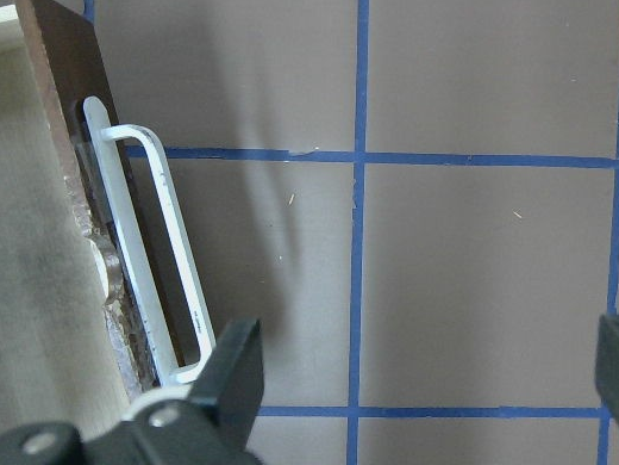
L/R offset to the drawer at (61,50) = 21 centimeters to the left
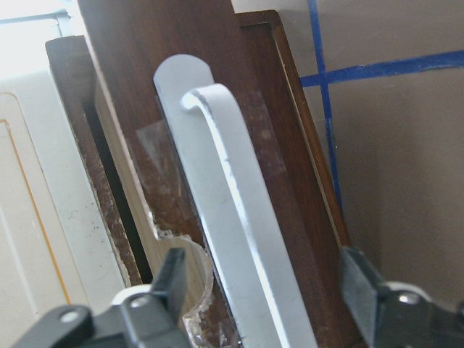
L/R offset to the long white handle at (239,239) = 1 centimeter to the left
